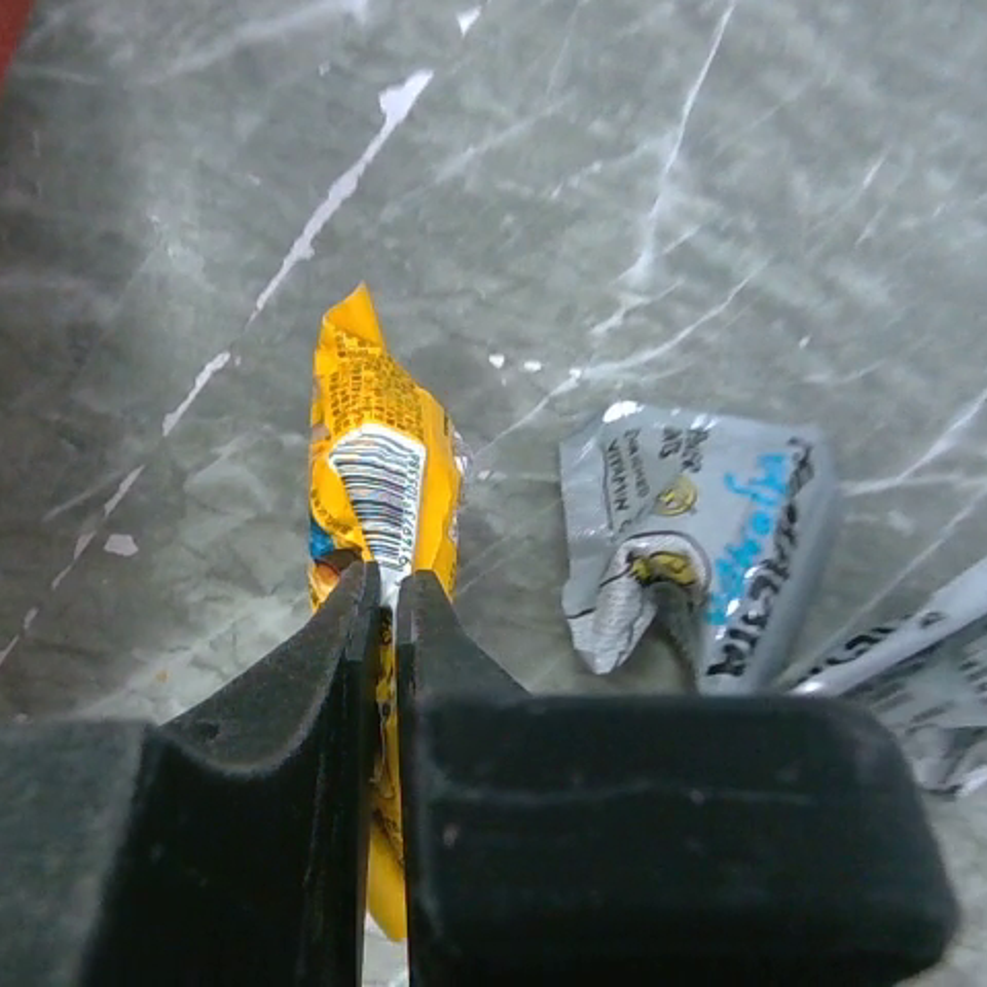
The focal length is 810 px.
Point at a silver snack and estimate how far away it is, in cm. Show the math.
Pixel: (702, 515)
Opposite edges: (568, 532), (818, 569)
Size in pixels = √((818 - 568)² + (569 - 532)²) = 253 px
Real size ≈ 6.7 cm
Distance from the camera = focal length × real size / size in pixels = 810 × 6.7 / 253 = 21.5 cm
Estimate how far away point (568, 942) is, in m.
0.029
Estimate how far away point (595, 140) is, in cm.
25.9
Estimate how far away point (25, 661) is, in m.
0.221
